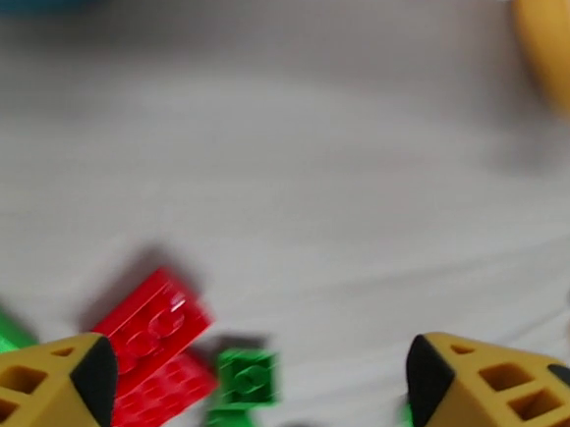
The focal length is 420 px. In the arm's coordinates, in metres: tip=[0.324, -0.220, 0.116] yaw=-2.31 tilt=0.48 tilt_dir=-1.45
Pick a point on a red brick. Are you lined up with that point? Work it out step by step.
Red brick: pixel (152, 332)
Where the gripper would land: (176, 245)
Gap right in the picture ≈ -0.016 m
Gap up in the picture ≈ -0.035 m
Picture right, in the arm's axes = (cos(yaw), sin(yaw)) = (cos(-2.31), sin(-2.31)) = (-0.674, -0.739)
Picture up, in the arm's axes = (-sin(yaw), cos(yaw)) = (0.739, -0.674)
Move = gap right × picture right + gap up × picture up = -0.016 × (-0.674, -0.739) + (-0.035) × (0.739, -0.674) = (-0.015, 0.035) m
Target = tip + move = (0.324, -0.220) + (-0.015, 0.035) = (0.309, -0.185) m
Distance to move = √((-0.015)² + 0.035²) = 0.038 m
Lined up (within 0.02 m)? 0.038 ≥ 0.02, so no
